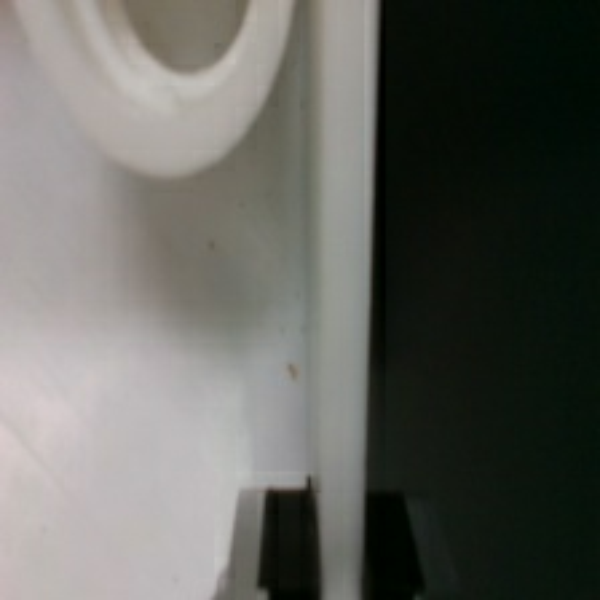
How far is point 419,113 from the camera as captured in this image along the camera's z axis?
12.7 centimetres

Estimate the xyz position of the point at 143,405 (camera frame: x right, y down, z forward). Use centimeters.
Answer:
(-5.2, 2.0, 13.7)

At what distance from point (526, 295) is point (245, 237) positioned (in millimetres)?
91

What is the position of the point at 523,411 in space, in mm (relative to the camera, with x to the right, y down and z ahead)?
(75, 22, 145)

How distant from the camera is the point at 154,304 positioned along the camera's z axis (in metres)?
0.131

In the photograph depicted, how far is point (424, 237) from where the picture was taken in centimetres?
13.2

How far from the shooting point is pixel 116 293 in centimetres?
13.0

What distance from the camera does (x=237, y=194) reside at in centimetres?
12.8

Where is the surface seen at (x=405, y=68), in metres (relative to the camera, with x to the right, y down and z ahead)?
(0.030, -0.037, 0.124)

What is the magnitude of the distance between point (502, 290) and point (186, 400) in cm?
10.4

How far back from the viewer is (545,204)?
0.438 ft

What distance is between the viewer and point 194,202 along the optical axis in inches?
5.01

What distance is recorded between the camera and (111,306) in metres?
0.130

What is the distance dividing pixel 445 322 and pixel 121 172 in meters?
0.103

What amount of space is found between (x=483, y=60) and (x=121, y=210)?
0.360ft

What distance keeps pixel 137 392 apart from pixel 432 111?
104 mm

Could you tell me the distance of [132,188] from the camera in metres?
0.125

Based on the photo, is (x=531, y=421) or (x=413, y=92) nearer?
(x=413, y=92)

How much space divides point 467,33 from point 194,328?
3.79 inches
